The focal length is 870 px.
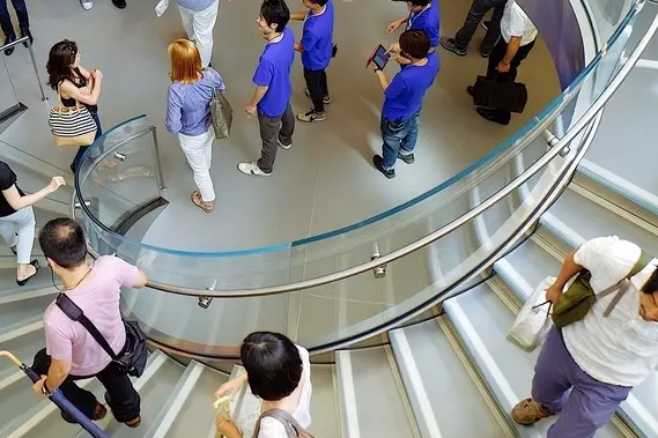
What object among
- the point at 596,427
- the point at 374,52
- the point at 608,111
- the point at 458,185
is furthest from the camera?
the point at 374,52

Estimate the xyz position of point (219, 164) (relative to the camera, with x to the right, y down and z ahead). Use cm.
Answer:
(-82, -41, 648)

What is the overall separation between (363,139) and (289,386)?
3.69 meters

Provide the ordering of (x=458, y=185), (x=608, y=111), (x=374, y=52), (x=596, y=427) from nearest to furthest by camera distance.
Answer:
(x=596, y=427) → (x=458, y=185) → (x=608, y=111) → (x=374, y=52)

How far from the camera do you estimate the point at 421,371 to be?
4783 mm

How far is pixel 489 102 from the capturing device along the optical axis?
6.61 meters

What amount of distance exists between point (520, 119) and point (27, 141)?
3.78m

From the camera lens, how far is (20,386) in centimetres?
517

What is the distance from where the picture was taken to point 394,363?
16.4ft

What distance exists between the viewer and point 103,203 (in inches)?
229

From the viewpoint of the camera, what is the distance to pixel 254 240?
6.06 meters

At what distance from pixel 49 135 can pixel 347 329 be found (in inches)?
113

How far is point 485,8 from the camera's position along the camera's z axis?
679cm

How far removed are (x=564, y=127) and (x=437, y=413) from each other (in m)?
1.58

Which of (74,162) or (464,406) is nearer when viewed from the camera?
(464,406)

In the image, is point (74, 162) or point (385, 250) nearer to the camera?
point (385, 250)

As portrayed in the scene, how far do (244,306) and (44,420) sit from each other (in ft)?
4.18

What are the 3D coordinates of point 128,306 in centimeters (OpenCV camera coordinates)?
(-119, 52, 516)

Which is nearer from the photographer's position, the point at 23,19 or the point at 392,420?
the point at 392,420

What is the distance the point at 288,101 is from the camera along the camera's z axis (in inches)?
236

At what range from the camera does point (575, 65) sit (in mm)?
5199

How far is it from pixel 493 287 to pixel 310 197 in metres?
1.87

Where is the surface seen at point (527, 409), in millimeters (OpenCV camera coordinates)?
(911, 873, 4054)
